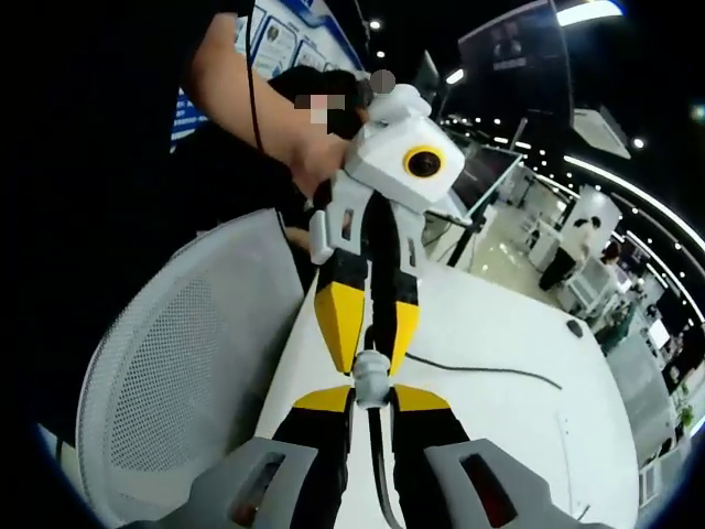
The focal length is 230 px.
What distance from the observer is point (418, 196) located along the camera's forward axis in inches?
6.43

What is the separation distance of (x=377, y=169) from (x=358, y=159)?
1.4 centimetres

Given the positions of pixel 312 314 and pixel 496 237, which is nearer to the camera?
pixel 312 314

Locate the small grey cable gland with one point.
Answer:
(371, 378)

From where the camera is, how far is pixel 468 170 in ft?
2.277

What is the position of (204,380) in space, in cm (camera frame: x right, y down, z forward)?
(-17.8, 12.0, 19.7)

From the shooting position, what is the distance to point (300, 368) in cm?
29.6

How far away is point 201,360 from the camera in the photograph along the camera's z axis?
7.89 inches

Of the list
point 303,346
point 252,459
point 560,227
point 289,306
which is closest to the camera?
point 252,459

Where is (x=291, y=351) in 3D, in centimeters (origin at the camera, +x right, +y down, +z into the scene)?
(-10.3, 11.2, 31.3)

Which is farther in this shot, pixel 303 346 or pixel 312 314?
pixel 312 314

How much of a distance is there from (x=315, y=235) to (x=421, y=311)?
376mm

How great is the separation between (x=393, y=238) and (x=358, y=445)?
0.813ft

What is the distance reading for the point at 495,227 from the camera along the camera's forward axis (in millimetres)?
4181

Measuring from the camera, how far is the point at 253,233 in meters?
0.290

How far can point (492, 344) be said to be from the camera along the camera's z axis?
1.463ft

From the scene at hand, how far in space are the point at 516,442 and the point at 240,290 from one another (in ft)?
1.659

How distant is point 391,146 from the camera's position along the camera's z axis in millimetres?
128
